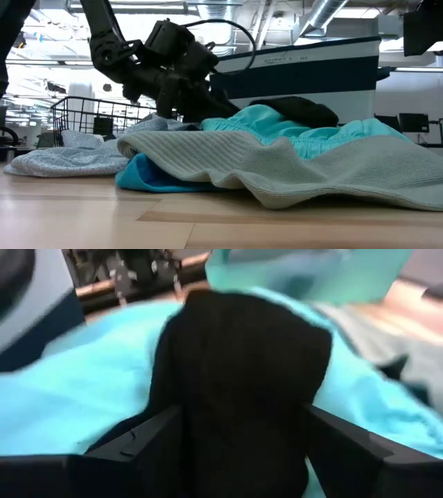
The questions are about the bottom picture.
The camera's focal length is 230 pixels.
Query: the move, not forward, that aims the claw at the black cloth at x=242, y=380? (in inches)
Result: left 0.0 in and up 0.6 in
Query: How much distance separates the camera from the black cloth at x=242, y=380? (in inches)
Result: 4.3 in
